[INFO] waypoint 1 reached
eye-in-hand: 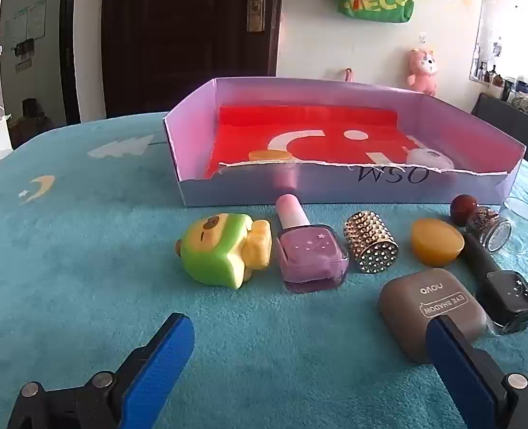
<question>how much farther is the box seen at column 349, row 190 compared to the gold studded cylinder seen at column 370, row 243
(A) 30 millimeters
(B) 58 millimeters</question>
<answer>B</answer>
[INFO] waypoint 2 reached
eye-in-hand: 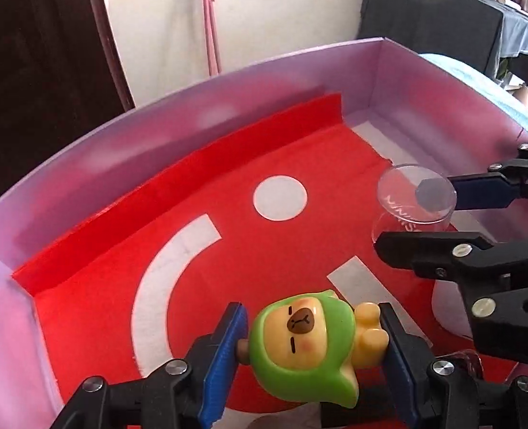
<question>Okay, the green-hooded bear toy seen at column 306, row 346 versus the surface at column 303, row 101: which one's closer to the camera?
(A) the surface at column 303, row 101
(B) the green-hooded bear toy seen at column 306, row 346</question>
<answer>B</answer>
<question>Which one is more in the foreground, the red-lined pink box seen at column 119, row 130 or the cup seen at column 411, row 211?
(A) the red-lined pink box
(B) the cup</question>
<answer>B</answer>
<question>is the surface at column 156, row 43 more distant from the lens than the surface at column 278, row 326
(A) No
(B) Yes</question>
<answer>B</answer>
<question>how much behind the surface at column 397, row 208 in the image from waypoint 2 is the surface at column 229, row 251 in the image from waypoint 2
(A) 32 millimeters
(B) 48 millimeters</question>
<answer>B</answer>
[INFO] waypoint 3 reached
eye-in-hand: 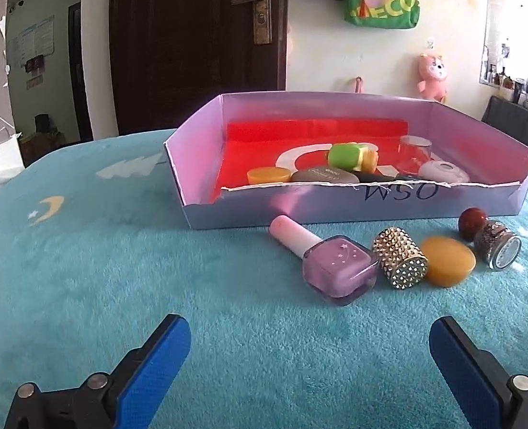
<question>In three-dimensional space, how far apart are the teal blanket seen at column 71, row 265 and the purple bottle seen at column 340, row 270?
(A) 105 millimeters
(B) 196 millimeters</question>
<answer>B</answer>
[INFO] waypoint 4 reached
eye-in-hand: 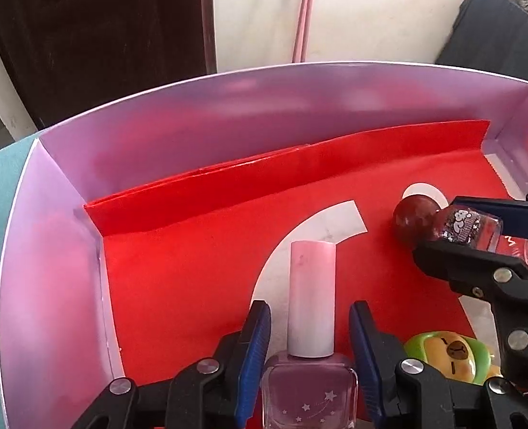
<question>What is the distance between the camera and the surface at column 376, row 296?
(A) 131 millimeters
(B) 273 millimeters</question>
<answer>A</answer>
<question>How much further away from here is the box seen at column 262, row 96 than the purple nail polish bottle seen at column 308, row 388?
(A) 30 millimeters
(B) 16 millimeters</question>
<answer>A</answer>
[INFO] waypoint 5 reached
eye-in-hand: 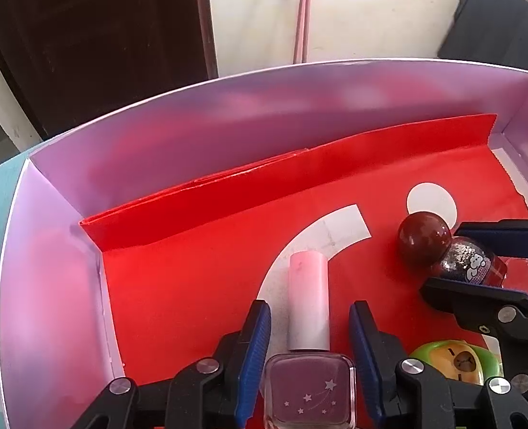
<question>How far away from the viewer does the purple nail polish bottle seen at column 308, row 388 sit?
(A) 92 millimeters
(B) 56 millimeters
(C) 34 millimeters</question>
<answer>A</answer>
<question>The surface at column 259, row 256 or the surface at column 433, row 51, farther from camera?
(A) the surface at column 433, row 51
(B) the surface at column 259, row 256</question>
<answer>A</answer>
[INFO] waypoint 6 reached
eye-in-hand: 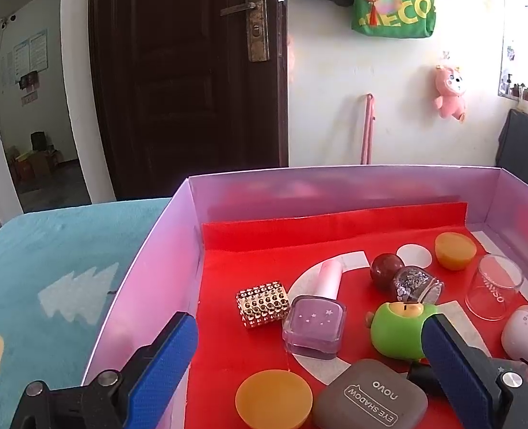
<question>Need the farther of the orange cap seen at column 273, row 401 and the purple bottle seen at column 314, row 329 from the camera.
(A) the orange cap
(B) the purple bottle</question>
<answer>B</answer>
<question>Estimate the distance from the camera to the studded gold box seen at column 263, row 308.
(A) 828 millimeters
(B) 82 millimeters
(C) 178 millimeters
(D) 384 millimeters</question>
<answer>C</answer>
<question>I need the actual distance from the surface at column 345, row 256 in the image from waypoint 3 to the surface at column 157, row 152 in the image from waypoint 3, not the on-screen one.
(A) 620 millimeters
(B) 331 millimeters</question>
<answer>B</answer>
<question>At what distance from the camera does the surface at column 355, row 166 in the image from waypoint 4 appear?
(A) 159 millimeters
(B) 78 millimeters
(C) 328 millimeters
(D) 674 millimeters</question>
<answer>A</answer>
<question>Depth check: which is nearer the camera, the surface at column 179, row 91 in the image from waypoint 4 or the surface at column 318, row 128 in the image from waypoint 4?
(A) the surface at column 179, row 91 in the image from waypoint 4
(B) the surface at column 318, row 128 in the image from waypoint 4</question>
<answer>A</answer>
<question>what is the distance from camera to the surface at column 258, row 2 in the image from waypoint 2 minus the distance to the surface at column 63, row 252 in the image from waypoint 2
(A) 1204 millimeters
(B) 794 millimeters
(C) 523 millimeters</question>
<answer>B</answer>
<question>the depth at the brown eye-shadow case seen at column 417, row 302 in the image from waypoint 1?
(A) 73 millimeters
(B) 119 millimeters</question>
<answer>B</answer>
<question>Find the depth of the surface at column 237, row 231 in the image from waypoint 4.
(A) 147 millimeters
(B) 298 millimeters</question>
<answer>A</answer>
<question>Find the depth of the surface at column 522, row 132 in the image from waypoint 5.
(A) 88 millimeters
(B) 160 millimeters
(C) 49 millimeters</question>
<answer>B</answer>
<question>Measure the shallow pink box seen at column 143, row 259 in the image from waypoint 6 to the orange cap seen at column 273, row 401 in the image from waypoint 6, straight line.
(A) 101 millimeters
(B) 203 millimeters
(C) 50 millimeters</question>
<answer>A</answer>
